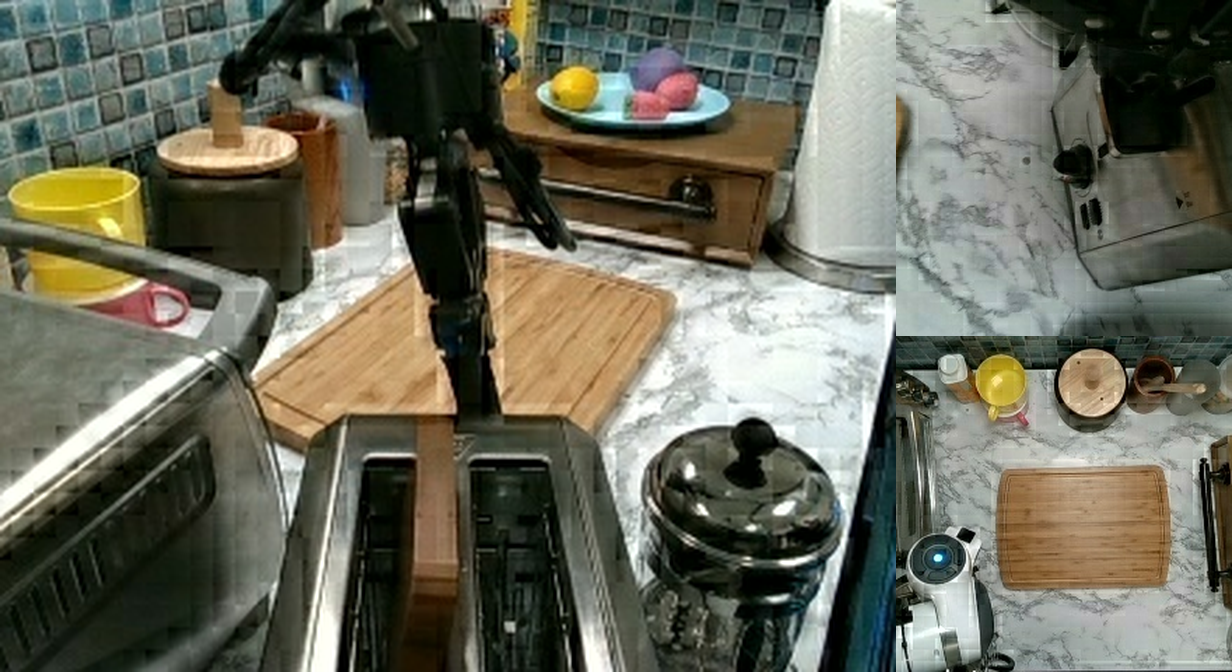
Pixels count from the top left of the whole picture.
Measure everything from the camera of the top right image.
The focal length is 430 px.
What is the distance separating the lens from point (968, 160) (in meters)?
0.311

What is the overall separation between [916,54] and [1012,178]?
0.384 feet

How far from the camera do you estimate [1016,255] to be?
0.997 feet

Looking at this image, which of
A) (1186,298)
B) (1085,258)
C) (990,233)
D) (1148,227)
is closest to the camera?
(1148,227)

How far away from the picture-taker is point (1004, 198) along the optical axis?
31.2cm

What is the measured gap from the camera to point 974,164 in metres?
0.312

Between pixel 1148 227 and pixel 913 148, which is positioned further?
pixel 913 148

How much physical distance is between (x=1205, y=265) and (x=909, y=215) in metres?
0.189

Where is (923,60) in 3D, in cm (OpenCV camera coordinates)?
(-10.4, -8.0, 32.1)

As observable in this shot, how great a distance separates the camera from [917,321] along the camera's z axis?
0.888 feet

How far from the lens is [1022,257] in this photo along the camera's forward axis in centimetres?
30.5

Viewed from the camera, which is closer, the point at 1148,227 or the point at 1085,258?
the point at 1148,227

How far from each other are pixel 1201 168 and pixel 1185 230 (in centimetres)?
2.9

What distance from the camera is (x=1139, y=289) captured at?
32.8 centimetres

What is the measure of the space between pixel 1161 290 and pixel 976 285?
14.2 centimetres

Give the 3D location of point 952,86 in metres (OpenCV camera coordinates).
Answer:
(-0.083, -0.061, 0.323)

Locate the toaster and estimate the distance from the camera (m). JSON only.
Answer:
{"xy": [1217, 189], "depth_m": 0.179}

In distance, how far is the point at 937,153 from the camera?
0.305 m
